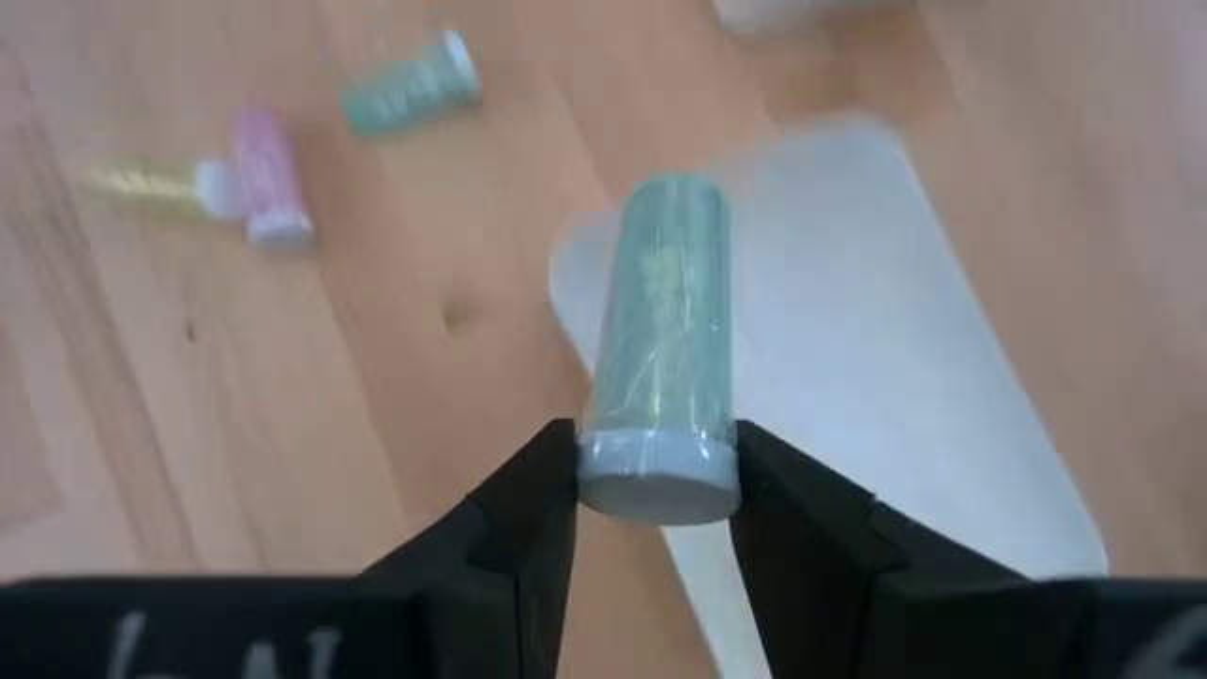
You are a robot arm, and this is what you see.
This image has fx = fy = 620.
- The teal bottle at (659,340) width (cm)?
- About 2.2 centimetres.
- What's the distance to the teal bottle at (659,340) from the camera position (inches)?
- About 3.9 inches.
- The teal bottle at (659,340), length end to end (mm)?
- About 64 millimetres.
